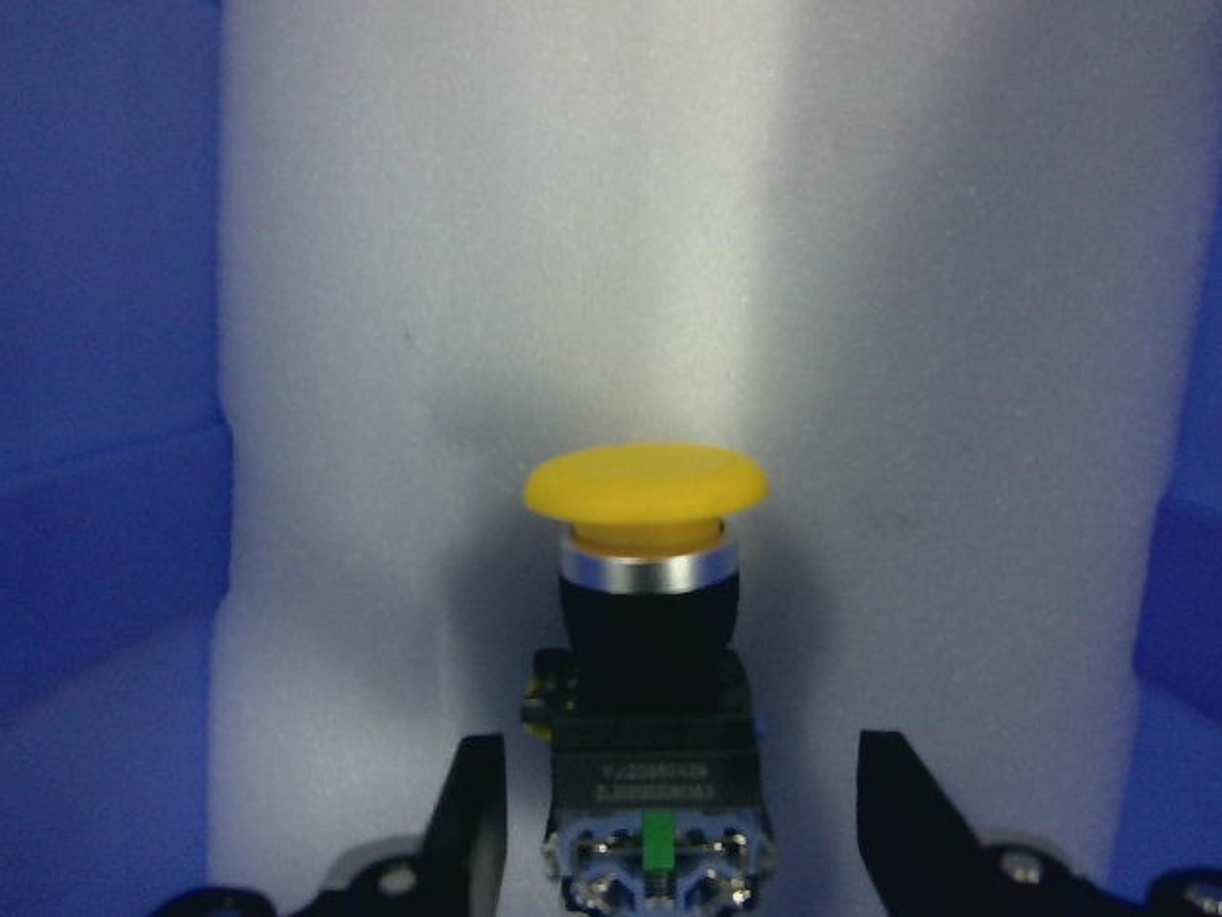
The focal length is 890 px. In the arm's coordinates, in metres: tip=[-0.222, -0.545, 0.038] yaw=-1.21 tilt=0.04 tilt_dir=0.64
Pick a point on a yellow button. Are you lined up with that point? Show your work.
Yellow button: at (642, 497)
Going straight down, the gripper lands at: (680, 778)
Error right in the picture ≈ -0.006 m
Error up in the picture ≈ 0.053 m
Picture right, in the arm's axes = (cos(yaw), sin(yaw)) = (cos(-1.21), sin(-1.21)) = (0.353, -0.936)
Picture up, in the arm's axes = (-sin(yaw), cos(yaw)) = (0.936, 0.353)
Move = error right × picture right + error up × picture up = -0.006 × (0.353, -0.936) + 0.053 × (0.936, 0.353) = (0.047, 0.024) m
Goal = tip + move = (-0.222, -0.545) + (0.047, 0.024) = (-0.175, -0.521) m
Distance to move = √(0.047² + 0.024²) = 0.053 m
Lined up (within 0.02 m)? 0.053 ≥ 0.02, so no
